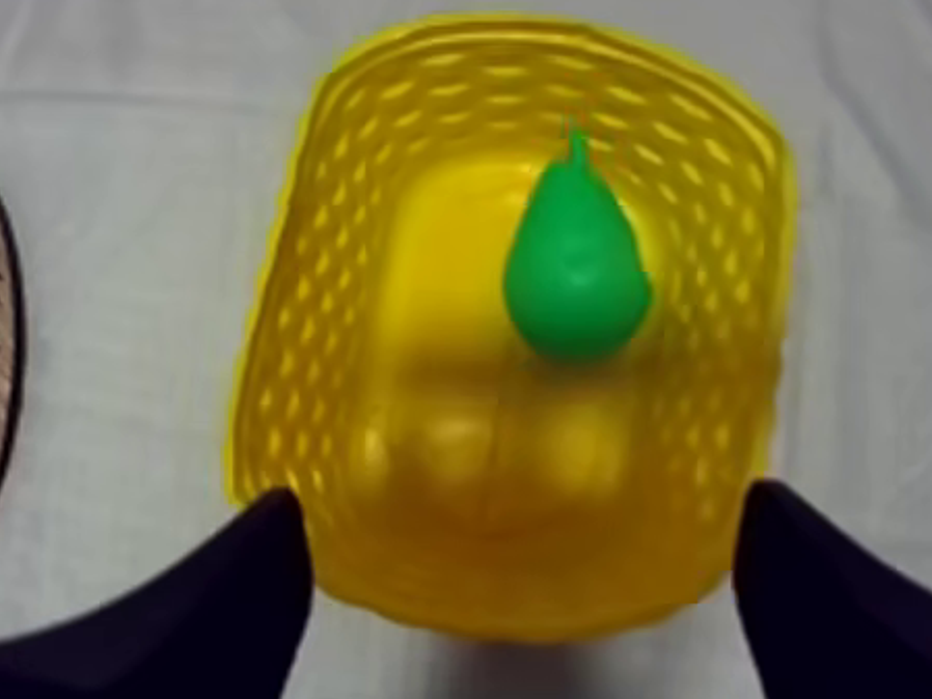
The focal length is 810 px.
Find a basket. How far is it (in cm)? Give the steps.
Location: (302, 376)
Edges: (263, 270), (776, 389)
Apparent span = sqrt((776 - 263)^2 + (389 - 270)^2) = 527 px
Actual span ≈ 17.5 cm
Depth = focal length * actual span / apparent span = 810 * 17.5 / 527 = 26.9 cm
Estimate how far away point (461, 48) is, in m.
0.280
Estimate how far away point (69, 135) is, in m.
0.353
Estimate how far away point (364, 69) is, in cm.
26.8
